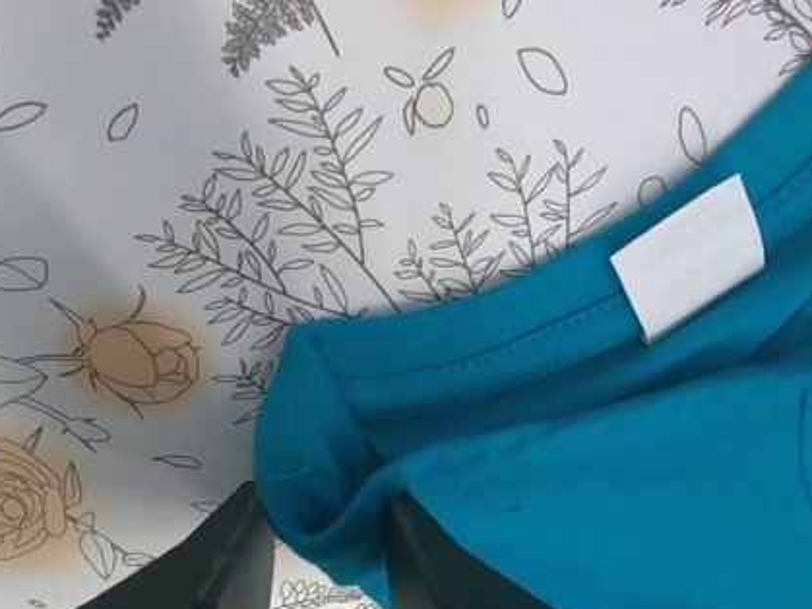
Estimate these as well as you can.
grip width for the white label: 2.7 centimetres
the white label near (704, 249) distance from the teal fabric near (756, 470): 5.4 centimetres
the teal fabric camera range: 16.5 centimetres
